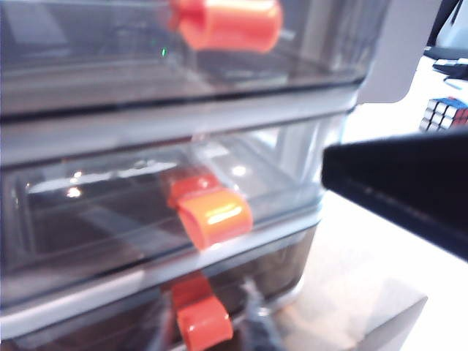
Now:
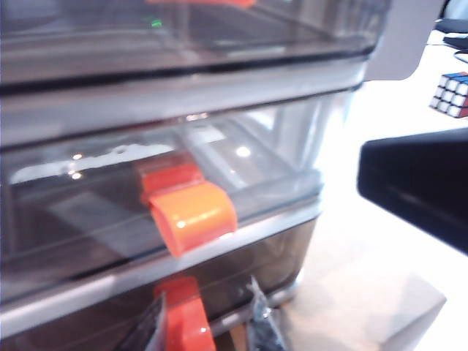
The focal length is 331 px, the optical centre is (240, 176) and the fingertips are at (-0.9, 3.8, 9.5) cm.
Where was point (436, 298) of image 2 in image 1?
[418, 297]
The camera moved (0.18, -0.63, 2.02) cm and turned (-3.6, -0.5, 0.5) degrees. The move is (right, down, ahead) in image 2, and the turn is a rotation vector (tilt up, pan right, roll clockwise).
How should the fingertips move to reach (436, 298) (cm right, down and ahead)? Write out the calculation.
Match in image 1: (418, 297)
Lens distortion: small
Corrected for the turn = (418, 297) rotated by (3.6, 0.5, -0.5) degrees = (419, 273)
Parallax in y = 273 - 298 = -25 px
Pixels from centre = 273 - 176 = 97 px
Depth = (focal length * move down - pixels from centre * move ahead) / parallax = (331 * (-0.63) - 97 * 2.02) / (-25) = (-208.53 - 195.94) / (-25) = -404.47 / (-25) = 16.2 cm
Right of the camera = (x - centre x) * depth / focal length = (436 - 240) * 16.2 / 331 = 9.6 cm
Down from the camera = (y - centre y) * depth / focal length = (298 - 176) * 16.2 / 331 = 6.0 cm
Offset = (right, down, depth) - fingertips = (9.6, 6.0, 16.2) - (-0.9, 3.8, 9.5) = (10.5, 2.2, 6.7) cm
Between the fingers? no
